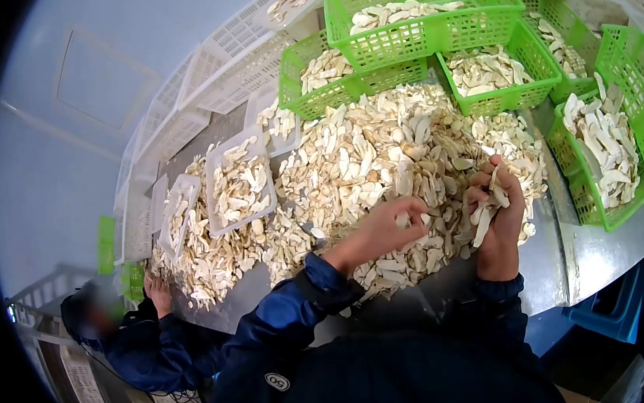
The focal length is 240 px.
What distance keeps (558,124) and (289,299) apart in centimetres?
50.3

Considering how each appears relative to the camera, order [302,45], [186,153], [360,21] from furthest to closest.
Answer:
[186,153] → [302,45] → [360,21]

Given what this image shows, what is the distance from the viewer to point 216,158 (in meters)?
0.666

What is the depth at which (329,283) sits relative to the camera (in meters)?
0.314

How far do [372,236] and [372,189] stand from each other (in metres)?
0.146

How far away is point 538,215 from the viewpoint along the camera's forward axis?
0.281 meters

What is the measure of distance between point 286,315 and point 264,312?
37 millimetres

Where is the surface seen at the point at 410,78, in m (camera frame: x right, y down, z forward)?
(0.184, -0.261, 0.433)

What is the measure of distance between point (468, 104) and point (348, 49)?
21.8cm

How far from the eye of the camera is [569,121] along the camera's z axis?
7.25 inches

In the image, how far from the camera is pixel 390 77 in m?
0.450

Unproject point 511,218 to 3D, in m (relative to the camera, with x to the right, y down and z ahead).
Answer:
(0.234, 0.025, 0.227)

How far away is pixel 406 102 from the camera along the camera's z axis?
40.6 cm

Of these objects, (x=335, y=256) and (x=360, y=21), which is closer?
(x=335, y=256)

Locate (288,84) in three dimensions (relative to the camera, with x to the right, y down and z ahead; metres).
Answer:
(-0.090, -0.293, 0.546)

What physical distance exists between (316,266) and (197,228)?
1.471 feet

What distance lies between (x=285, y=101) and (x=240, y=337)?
1.573 feet

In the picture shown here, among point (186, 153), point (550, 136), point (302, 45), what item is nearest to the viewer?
point (550, 136)

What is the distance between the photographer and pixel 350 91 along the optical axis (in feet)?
1.576

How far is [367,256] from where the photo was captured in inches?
12.10

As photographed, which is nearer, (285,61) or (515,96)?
(515,96)

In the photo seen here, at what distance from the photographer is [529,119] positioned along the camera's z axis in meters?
0.300

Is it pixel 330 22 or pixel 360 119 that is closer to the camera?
pixel 330 22
